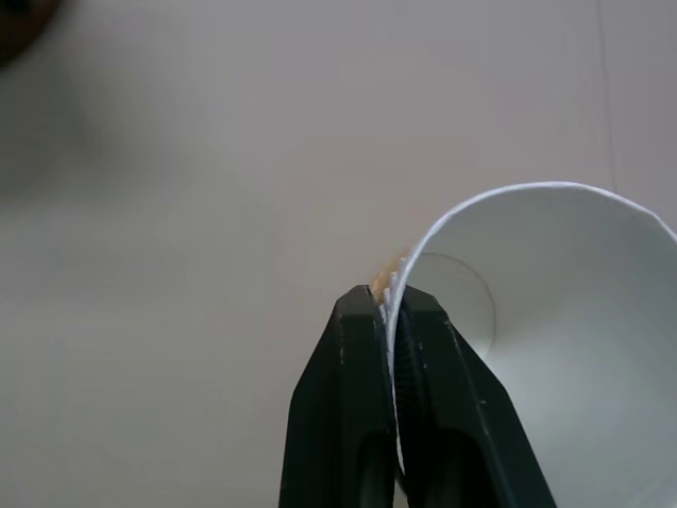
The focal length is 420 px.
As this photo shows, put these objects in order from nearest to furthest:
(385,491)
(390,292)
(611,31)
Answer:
(385,491)
(390,292)
(611,31)

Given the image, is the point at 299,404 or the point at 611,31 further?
the point at 611,31

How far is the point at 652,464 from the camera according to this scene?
0.101 m

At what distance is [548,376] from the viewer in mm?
131

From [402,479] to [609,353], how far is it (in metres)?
0.082

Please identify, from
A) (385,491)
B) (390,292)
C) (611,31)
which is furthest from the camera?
(611,31)

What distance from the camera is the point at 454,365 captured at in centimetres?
6.5

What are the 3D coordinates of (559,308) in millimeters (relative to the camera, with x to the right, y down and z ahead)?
(67, 17, 128)

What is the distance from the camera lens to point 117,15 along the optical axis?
153 millimetres

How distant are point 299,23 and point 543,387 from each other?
0.552ft

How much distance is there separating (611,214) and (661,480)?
6.7cm

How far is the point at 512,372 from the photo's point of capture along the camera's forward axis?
142 millimetres

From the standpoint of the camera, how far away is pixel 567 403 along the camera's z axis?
12.4 cm

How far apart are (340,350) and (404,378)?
0.011 m

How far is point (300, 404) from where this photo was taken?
65mm

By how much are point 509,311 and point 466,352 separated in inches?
3.41

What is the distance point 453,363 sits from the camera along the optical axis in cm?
6.5

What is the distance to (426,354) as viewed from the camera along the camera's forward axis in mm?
66

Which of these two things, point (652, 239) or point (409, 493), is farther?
point (652, 239)

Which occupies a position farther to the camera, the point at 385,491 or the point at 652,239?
the point at 652,239

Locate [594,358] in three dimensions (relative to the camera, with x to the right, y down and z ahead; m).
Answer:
(0.073, 0.030, 0.119)

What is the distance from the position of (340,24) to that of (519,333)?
147 millimetres

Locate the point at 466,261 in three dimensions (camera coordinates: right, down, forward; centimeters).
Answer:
(4.4, 0.3, 14.6)
